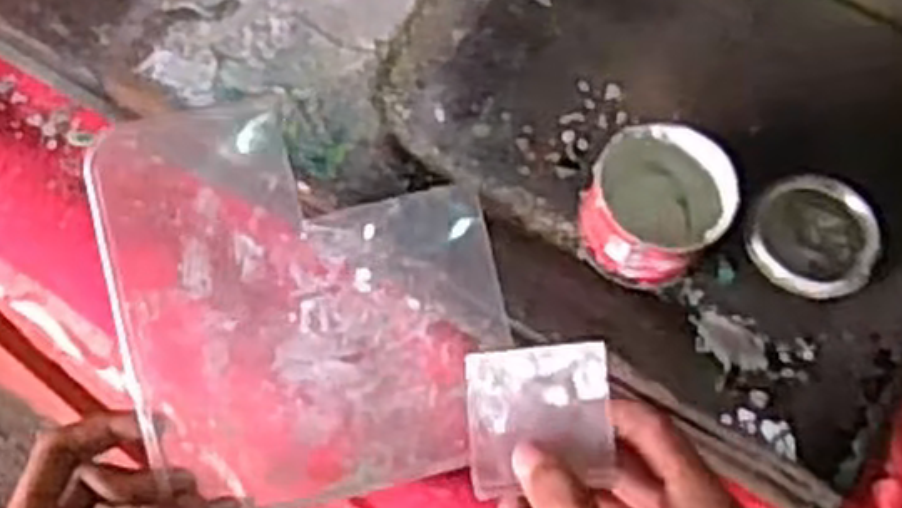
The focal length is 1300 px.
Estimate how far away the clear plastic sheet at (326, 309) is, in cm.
53.1
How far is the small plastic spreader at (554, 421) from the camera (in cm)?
50.1
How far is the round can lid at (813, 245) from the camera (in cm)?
72.4
